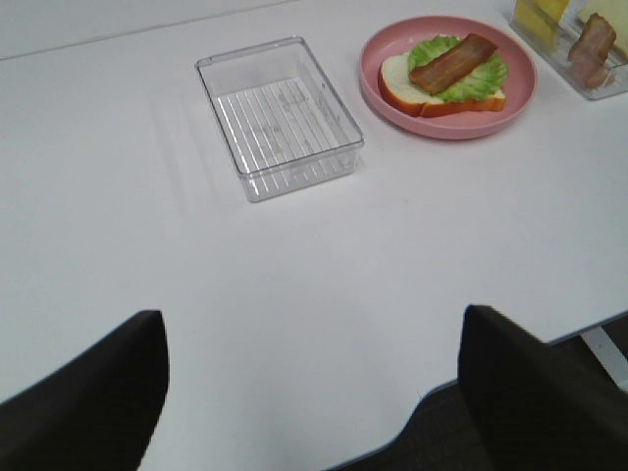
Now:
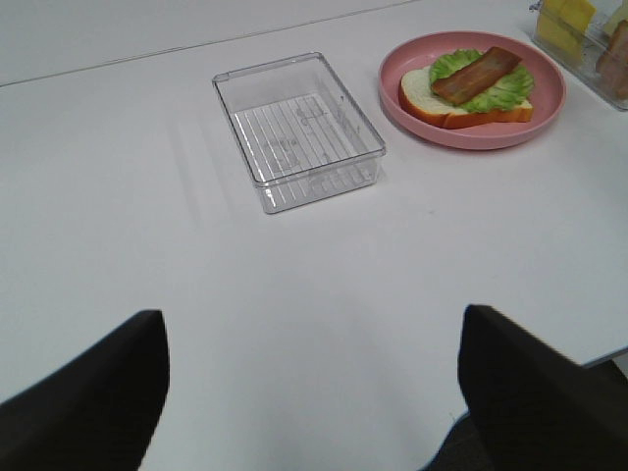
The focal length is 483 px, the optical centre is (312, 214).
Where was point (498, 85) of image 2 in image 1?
[474, 74]
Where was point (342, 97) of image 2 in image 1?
[324, 85]
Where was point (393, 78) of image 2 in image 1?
[374, 64]
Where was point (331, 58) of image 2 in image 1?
[312, 42]
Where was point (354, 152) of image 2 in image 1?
[335, 141]
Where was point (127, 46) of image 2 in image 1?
[106, 23]
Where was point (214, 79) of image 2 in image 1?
[197, 64]
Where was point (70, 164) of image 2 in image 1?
[54, 149]
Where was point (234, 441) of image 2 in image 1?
[222, 418]
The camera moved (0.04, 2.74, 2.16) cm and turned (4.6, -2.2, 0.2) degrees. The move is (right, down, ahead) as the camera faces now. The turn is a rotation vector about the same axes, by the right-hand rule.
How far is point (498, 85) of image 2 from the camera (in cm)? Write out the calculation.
Match in image 1: (474, 74)
Lens distortion: small
With the camera's turn undone = (474, 74) rotated by (-4.6, 2.2, -0.2) degrees = (491, 113)
Disparity in y = 113 − 85 = 28 px
Pixels from centre = 113 − 214 = -101 px
Depth = (focal length × move down − pixels from centre × move ahead) ÷ disparity = (483 × 2.74 − (-101) × 2.16) ÷ 28 = (1323.42 − (-218.16)) ÷ 28 = 1541.58 ÷ 28 = 55.1 cm
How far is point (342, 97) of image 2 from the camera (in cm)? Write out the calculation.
Match in image 1: (324, 85)
Lens distortion: small
With the camera's turn undone = (324, 85) rotated by (-4.6, 2.2, -0.2) degrees = (342, 126)
Disparity in y = 126 − 97 = 29 px
Pixels from centre = 126 − 214 = -88 px
Depth = (focal length × move down − pixels from centre × move ahead) ÷ disparity = (483 × 2.74 − (-88) × 2.16) ÷ 29 = (1323.42 − (-190.08)) ÷ 29 = 1513.5 ÷ 29 = 52.2 cm
